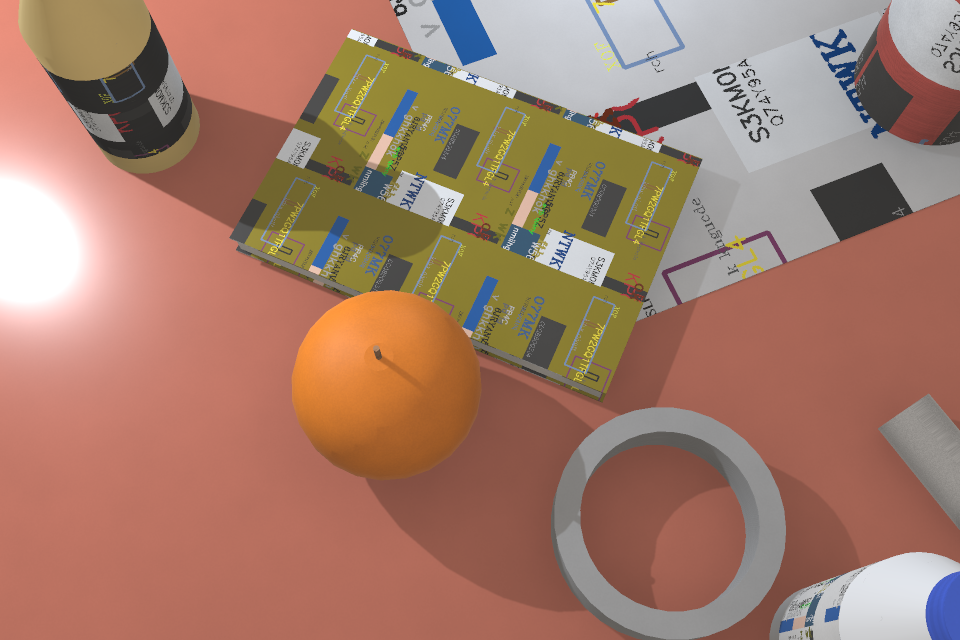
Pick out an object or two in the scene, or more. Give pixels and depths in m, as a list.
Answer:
- book [473, 208]: 0.486 m

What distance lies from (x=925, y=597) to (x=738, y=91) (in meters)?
0.301

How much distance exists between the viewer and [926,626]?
302 mm

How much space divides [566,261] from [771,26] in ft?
0.615

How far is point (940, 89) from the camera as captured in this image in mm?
467

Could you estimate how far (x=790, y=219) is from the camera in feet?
1.638

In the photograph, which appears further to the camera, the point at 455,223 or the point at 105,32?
the point at 455,223

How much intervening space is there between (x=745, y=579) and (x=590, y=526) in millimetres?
70

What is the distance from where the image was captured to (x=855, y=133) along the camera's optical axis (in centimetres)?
51.7

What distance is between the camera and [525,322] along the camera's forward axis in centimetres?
46.5

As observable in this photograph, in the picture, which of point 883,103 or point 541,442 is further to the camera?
point 883,103

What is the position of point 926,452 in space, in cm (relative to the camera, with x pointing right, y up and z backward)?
(19.4, -5.8, -43.4)

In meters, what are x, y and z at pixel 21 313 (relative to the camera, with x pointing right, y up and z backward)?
(-0.222, 0.003, -0.484)

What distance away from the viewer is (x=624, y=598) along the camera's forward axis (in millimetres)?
412

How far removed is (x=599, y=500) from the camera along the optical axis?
17.72 inches

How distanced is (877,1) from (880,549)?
0.298 metres

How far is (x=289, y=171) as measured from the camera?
49.4 cm

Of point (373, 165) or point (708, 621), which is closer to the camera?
point (708, 621)
